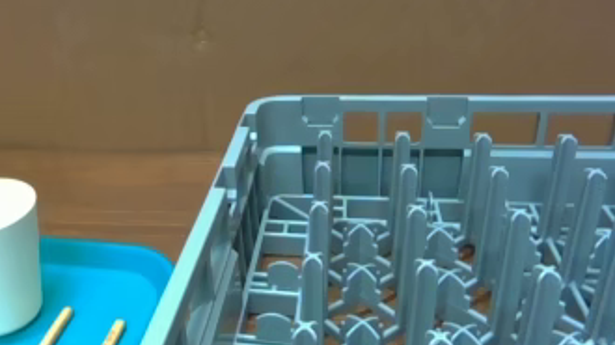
How far off is point (x=79, y=209) from point (x=422, y=110)? Measure in meters.
0.306 metres

Give the depth of point (x=151, y=234) relative to the camera. Measure in meters.
0.489 metres

How far is it from point (x=250, y=304) over to point (x=612, y=332)? Measure in meters.
0.204 metres

Estimate depth: point (x=332, y=312). Measure in meters.
0.379 metres

